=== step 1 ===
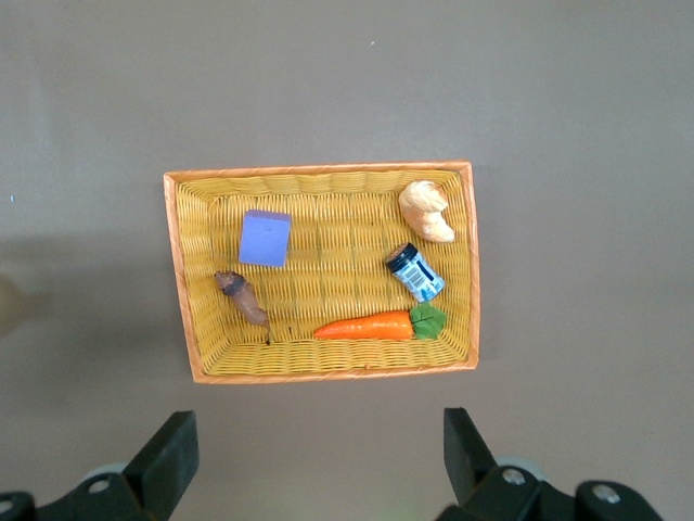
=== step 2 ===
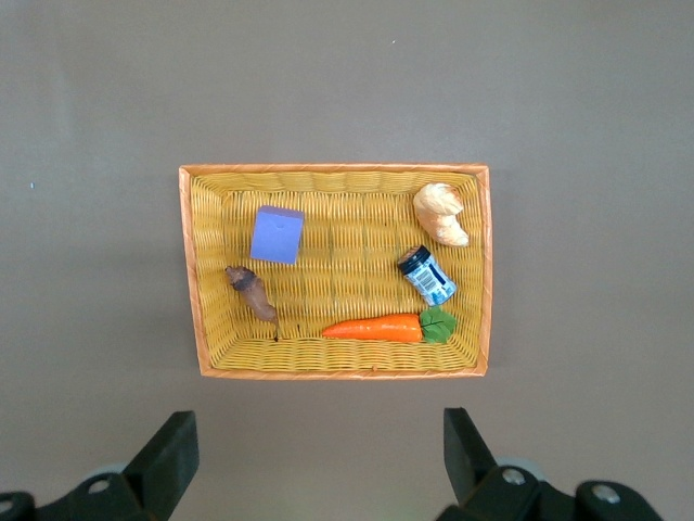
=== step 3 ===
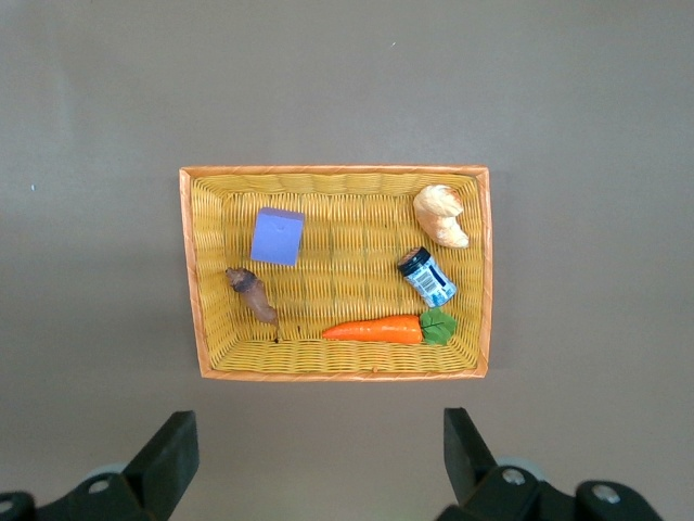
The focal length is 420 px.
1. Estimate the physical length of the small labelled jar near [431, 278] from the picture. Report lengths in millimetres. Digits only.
82
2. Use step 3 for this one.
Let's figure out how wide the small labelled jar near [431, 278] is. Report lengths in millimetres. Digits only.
42
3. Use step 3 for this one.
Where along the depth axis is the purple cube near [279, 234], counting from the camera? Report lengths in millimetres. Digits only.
537
